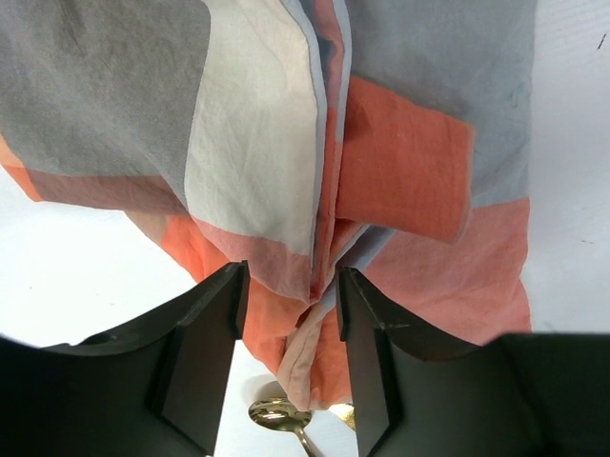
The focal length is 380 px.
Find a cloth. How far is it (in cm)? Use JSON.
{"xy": [293, 137], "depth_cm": 13.9}
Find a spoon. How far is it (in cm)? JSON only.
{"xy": [274, 413], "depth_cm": 24.9}
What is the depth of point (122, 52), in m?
0.156
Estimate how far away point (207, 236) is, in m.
0.169
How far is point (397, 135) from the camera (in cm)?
14.3
